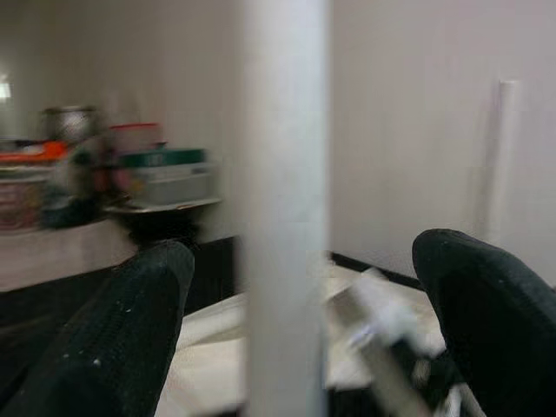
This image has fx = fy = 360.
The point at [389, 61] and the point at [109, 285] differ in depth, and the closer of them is the point at [109, 285].
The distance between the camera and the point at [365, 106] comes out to 0.811 m.
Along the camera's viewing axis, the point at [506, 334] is 0.065 m out.
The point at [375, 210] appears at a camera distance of 0.824 m.
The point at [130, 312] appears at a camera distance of 0.065 m.
